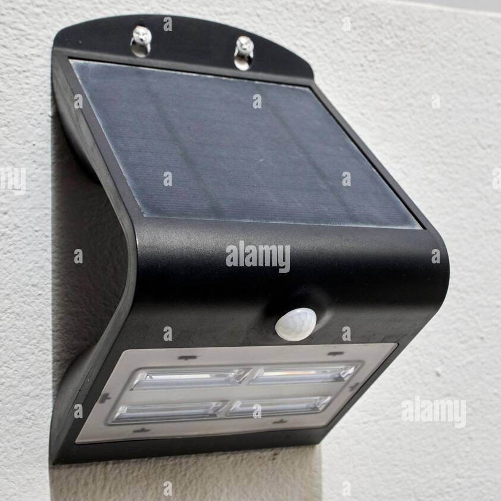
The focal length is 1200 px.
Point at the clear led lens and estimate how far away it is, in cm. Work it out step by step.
Position in the image: (167, 412)
Endpoints: (113, 417), (224, 404)
Span in the image = sqrt((224 - 113)**2 + (417 - 404)**2) = 112 px
Real span ~ 5.1 cm
Distance = focal length * real span / span in the image = 1200 * 5.1 / 112 = 54.6 cm
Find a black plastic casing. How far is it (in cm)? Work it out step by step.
Position in the image: (196, 250)
Endpoints: (87, 24), (335, 420)
Span in the image = sqrt((335 - 87)**2 + (420 - 24)**2) = 467 px
Real span ~ 19.6 cm
Distance = focal length * real span / span in the image = 1200 * 19.6 / 467 = 50.4 cm
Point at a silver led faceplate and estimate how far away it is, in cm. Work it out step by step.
Position in the image: (227, 389)
Endpoints: (90, 413), (394, 348)
Span in the image = sqrt((394 - 90)**2 + (413 - 348)**2) = 311 px
Real span ~ 14.0 cm
Distance = focal length * real span / span in the image = 1200 * 14.0 / 311 = 54.0 cm
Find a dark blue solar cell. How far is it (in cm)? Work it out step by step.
Position in the image: (235, 149)
Endpoints: (90, 100), (418, 224)
Span in the image = sqrt((418 - 90)**2 + (224 - 100)**2) = 351 px
Real span ~ 15.7 cm
Distance = focal length * real span / span in the image = 1200 * 15.7 / 351 = 53.7 cm
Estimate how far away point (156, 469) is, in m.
0.586
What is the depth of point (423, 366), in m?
0.657
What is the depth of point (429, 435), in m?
0.655
